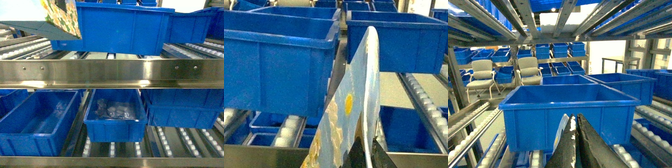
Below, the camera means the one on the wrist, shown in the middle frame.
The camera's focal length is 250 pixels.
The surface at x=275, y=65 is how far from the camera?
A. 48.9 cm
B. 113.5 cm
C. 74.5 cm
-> A
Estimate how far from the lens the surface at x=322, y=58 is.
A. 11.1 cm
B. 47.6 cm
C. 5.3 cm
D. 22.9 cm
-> B
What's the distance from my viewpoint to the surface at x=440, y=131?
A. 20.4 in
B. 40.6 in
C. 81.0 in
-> A
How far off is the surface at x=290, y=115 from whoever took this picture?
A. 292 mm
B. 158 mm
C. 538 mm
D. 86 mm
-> C
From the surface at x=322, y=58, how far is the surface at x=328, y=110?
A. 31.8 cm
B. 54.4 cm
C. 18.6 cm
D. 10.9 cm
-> A
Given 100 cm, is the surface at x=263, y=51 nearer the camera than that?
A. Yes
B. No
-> A
